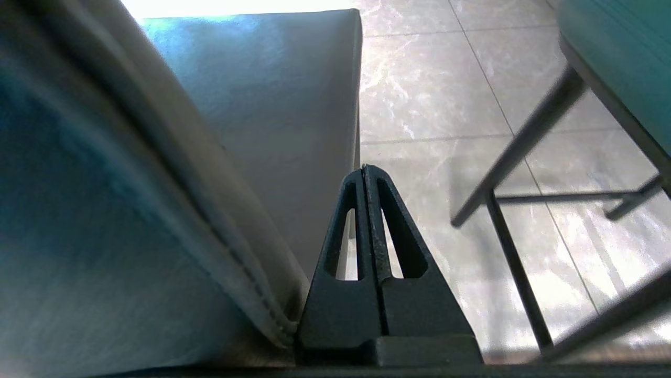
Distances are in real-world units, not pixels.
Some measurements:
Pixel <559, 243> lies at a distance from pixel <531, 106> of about 52 cm.
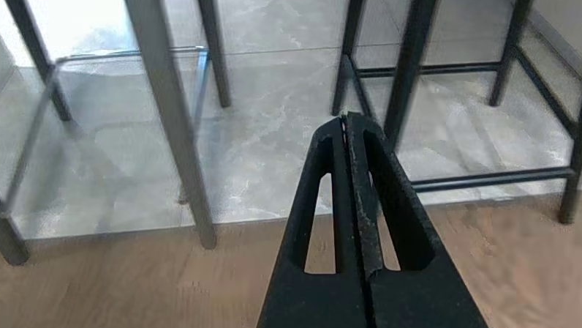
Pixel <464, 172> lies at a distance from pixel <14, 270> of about 92 cm.
